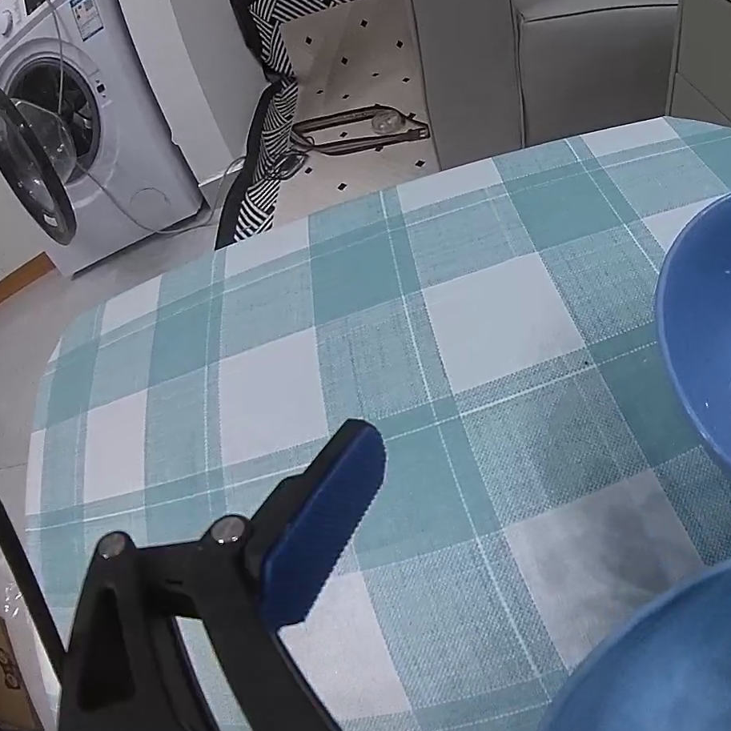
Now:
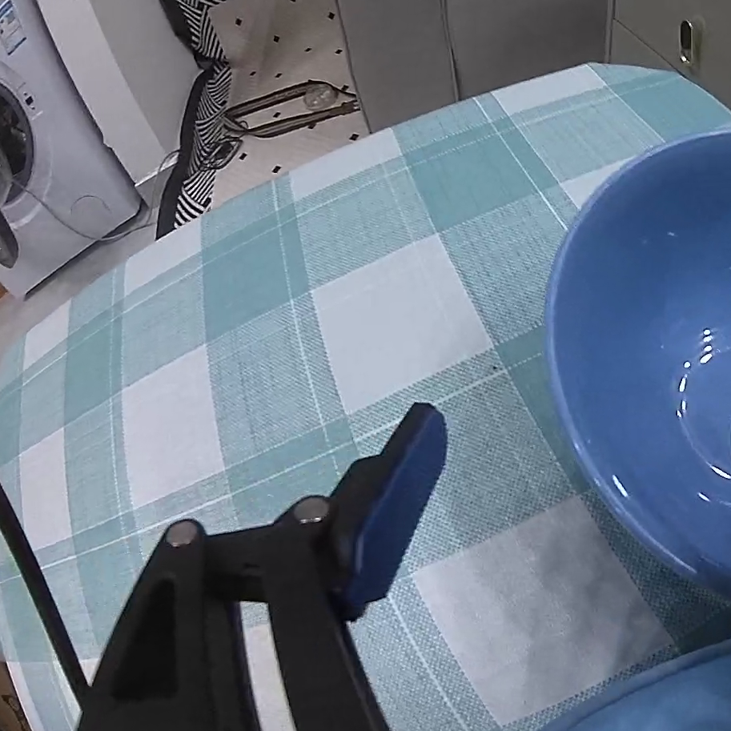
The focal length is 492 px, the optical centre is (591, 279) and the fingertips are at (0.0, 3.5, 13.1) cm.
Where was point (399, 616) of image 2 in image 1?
[487, 565]
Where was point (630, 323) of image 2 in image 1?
[709, 325]
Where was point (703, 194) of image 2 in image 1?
out of view
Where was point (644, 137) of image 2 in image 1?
[711, 184]
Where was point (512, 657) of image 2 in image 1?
[585, 603]
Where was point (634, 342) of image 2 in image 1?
[711, 341]
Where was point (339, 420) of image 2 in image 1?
[447, 398]
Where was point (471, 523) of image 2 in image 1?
[560, 486]
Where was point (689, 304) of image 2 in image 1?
out of view
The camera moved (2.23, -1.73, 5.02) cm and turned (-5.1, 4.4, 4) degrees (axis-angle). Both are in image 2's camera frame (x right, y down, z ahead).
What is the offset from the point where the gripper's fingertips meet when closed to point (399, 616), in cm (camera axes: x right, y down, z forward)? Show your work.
Match in image 1: (487, 565)
Lens distortion: too large to triangulate
Depth by eye: about 15.0 cm
Right of the camera: about -7.6 cm
Down from the camera: about 13.4 cm
Offset = (right, down, depth) - fingertips = (-7.6, 13.4, 15.0) - (0.0, 3.5, 13.1) = (-7.6, 9.9, 1.9) cm
Between the fingers? no
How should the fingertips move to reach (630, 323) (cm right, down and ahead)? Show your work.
Match in image 1: (709, 325)
Lens distortion: small
Corrected for the turn = (709, 325) rotated by (5.1, -4.4, -4) degrees = (671, 274)
Disparity in y = 274 - 323 = -49 px
Pixels from centre = 274 - 279 = -5 px
Depth = (focal length * move down - pixels from centre * move ahead) / disparity = (492 * (-1.73) - (-5) * 5.02) / (-49) = (-851.16 - (-25.1)) / (-49) = -826.06 / (-49) = 16.9 cm
Right of the camera = (x - centre x) * depth / focal length = (630 - 591) * 16.9 / 492 = 1.3 cm
Down from the camera = (y - centre y) * depth / focal length = (323 - 279) * 16.9 / 492 = 1.5 cm
Offset = (right, down, depth) - fingertips = (1.3, 1.5, 16.9) - (0.0, 3.5, 13.1) = (1.3, -2.0, 3.8) cm
Between the fingers? no
